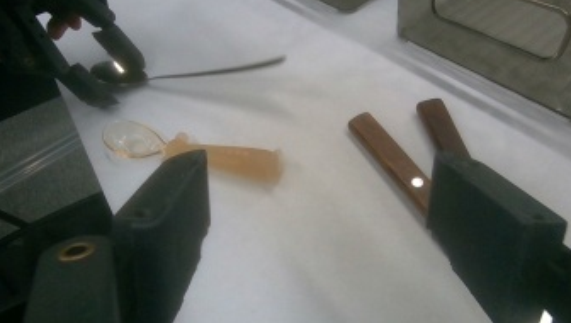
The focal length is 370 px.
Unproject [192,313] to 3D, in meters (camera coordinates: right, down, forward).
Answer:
(-0.045, 0.074, 0.182)

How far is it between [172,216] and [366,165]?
0.533 ft

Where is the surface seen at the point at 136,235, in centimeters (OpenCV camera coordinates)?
(-2.6, 1.3, 6.5)

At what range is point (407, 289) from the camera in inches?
6.78

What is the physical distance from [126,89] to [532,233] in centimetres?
30.7

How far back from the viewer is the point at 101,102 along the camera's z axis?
0.285 m

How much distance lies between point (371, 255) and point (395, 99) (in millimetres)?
113

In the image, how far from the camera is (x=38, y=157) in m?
1.274

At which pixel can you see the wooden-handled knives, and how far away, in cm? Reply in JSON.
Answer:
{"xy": [396, 153], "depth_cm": 20.8}

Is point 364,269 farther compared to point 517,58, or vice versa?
point 517,58

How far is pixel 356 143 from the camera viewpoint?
0.230m

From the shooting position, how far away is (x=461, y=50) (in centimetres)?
24.5

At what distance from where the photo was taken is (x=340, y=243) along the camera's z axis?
0.192 metres

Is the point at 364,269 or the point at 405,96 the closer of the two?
the point at 364,269

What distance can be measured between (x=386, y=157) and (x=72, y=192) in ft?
3.922

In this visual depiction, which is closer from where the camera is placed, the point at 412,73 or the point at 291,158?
the point at 291,158

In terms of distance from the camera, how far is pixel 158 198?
0.075 metres

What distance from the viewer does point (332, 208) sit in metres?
0.206
